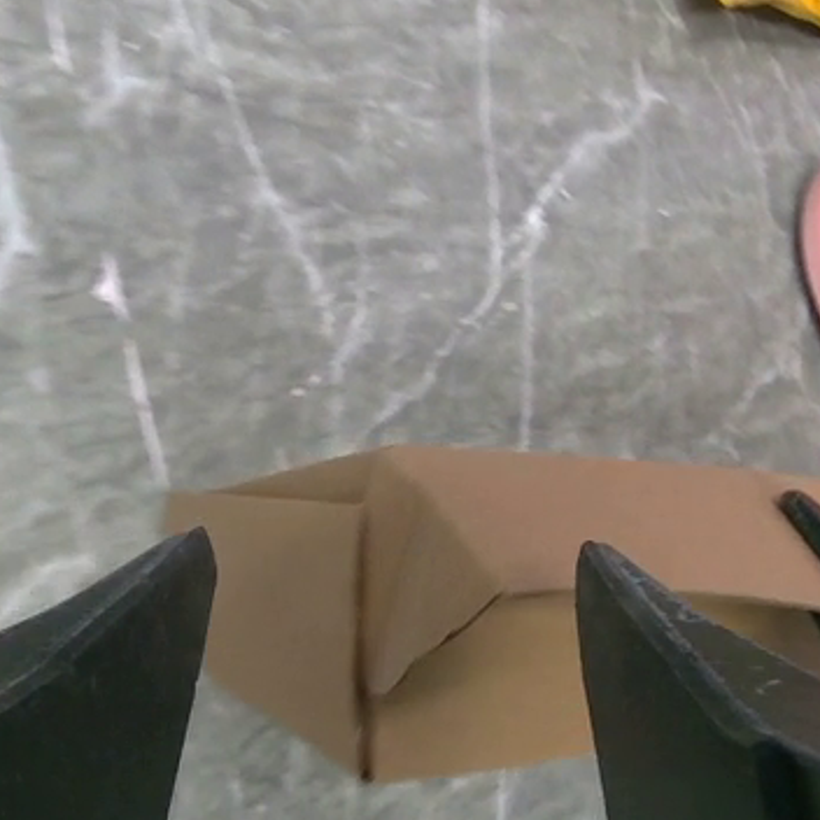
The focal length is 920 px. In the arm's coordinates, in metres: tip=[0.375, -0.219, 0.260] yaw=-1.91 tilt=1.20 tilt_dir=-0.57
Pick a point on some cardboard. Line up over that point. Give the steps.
Cardboard: at (397, 606)
Going straight down, the gripper lands at: (89, 626)
Offset right in the image ≈ 0.026 m
Offset up in the image ≈ -0.004 m
Image right, in the arm's axes = (cos(yaw), sin(yaw)) = (cos(-1.91), sin(-1.91)) = (-0.333, -0.943)
Image up, in the arm's axes = (-sin(yaw), cos(yaw)) = (0.943, -0.333)
Move = offset right × image right + offset up × image up = 0.026 × (-0.333, -0.943) + (-0.004) × (0.943, -0.333) = (-0.012, -0.023) m
Goal = tip + move = (0.375, -0.219) + (-0.012, -0.023) = (0.363, -0.242) m
Length of the move = √((-0.012)² + (-0.023)²) = 0.026 m
Lined up before moving (within 0.02 m)? 0.026 ≥ 0.02, so no
